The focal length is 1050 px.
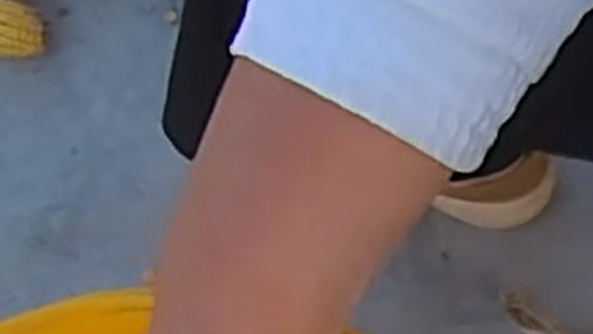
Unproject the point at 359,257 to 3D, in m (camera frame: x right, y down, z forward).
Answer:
(0.017, 0.024, 0.282)

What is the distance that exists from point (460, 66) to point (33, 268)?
536 mm

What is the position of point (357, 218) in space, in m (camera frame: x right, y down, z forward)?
(0.016, 0.013, 0.278)

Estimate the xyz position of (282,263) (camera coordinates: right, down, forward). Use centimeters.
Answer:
(-0.3, 2.4, 26.9)

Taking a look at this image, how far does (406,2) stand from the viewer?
263 mm

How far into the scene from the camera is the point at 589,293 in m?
0.707

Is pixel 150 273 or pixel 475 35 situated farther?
pixel 150 273

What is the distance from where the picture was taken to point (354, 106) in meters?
0.269

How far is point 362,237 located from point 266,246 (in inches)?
1.08

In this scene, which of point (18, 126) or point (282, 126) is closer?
point (282, 126)

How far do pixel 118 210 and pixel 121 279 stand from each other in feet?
0.159

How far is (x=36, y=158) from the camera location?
2.575 ft

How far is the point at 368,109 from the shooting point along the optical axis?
26.9cm

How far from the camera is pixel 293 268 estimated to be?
0.270 m

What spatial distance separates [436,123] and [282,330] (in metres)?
0.066

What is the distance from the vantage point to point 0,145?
785mm

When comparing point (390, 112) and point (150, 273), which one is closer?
point (390, 112)

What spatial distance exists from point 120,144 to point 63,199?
0.055 meters

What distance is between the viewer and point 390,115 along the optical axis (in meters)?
0.270

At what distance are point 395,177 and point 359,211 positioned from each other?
0.013m

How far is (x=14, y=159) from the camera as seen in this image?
78.3 centimetres
